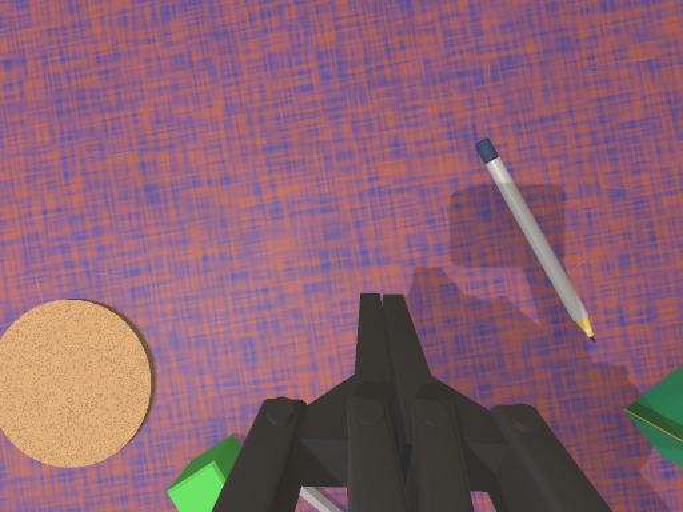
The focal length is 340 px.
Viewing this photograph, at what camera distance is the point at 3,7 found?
0.613 feet

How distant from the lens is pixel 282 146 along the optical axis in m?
0.18

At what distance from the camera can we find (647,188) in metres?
0.17

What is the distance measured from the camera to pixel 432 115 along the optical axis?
17.8 centimetres

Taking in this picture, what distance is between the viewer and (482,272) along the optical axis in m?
0.18

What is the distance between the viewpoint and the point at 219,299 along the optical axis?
180 millimetres

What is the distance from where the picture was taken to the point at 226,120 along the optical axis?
18.2 centimetres

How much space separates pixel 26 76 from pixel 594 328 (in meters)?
0.33

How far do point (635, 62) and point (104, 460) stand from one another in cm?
34.9

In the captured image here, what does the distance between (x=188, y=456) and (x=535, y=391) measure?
18.5 centimetres

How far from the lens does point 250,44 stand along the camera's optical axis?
0.18 metres

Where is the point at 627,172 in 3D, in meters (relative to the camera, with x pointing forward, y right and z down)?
(0.174, 0.147, -0.043)

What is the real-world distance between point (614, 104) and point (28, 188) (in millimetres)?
315

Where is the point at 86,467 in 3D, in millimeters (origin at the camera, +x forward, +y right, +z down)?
(182, -137, 114)
